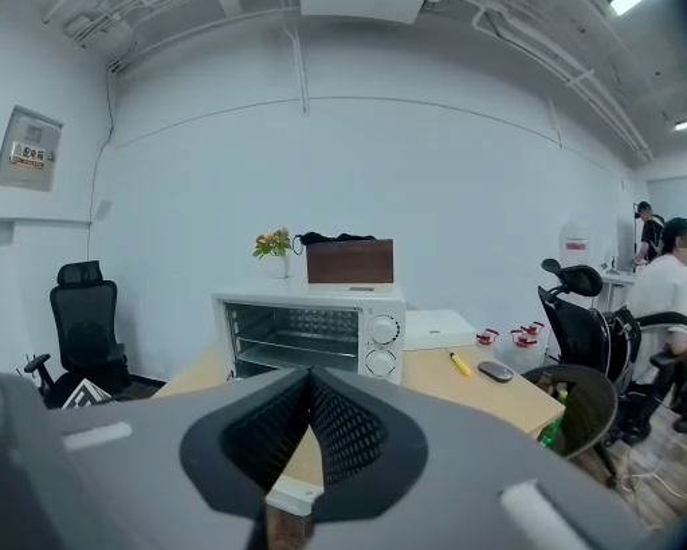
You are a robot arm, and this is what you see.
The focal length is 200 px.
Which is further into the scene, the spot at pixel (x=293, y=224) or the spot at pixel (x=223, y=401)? It would be the spot at pixel (x=293, y=224).
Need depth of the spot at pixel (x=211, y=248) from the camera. 44.5 in or so.
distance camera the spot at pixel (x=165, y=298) Its depth is about 44.0 in.
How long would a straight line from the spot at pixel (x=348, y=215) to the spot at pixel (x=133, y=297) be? Approximately 68.8 in.
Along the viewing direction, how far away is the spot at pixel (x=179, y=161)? It's roughly 40.4 in from the lens.
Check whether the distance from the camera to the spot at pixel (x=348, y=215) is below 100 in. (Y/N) Y
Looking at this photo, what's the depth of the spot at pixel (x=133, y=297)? About 42.4 in from the camera.
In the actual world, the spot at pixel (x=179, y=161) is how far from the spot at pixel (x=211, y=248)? Roughly 28.0 in in a straight line.
